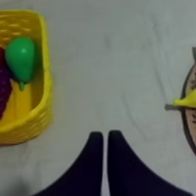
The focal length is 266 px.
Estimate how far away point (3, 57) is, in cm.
49.9
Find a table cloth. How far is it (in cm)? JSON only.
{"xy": [108, 62], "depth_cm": 53.5}
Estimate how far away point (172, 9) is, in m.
0.60
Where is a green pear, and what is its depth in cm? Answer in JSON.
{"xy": [20, 58], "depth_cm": 47.5}
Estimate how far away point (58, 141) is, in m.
0.46
